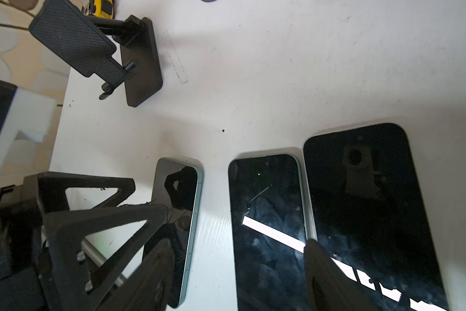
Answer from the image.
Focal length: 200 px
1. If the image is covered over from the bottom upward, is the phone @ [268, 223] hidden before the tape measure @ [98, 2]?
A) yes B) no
A)
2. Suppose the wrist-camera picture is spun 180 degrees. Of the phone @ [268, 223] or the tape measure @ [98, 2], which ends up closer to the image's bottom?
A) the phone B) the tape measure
B)
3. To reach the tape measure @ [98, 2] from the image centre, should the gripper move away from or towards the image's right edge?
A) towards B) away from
B)
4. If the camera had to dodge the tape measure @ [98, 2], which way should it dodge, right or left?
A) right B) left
A)
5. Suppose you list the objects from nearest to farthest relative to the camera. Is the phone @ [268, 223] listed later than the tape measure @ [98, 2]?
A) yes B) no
B)
